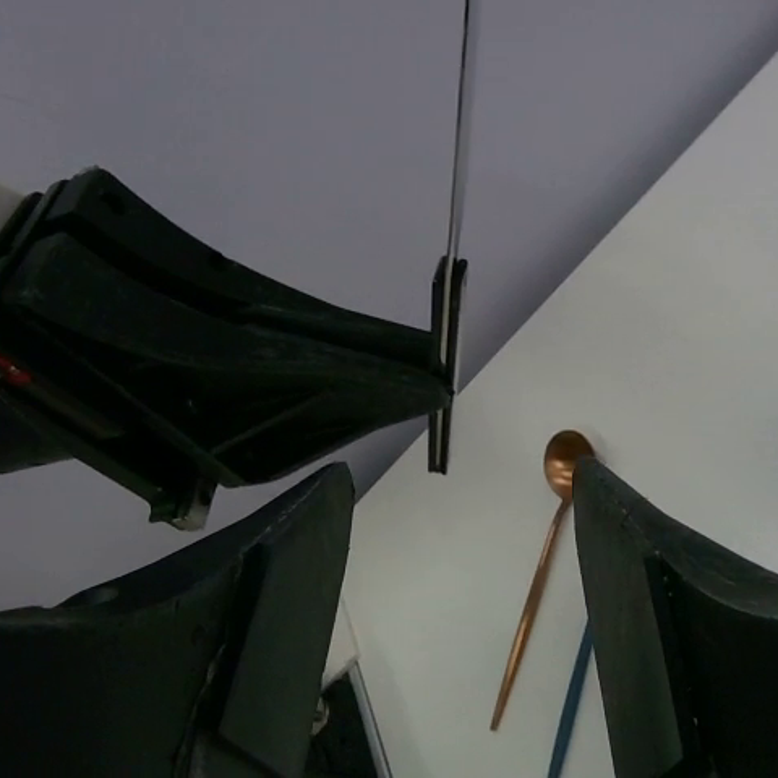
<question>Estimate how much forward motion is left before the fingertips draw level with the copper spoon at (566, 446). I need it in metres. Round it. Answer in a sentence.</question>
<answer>Along the tool axis, the copper spoon at (566, 446) sits beyond the tool tip by 0.19 metres.</answer>
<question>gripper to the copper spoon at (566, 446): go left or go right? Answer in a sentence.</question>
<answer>In this image, the copper spoon at (566, 446) sits on the gripper's right.</answer>
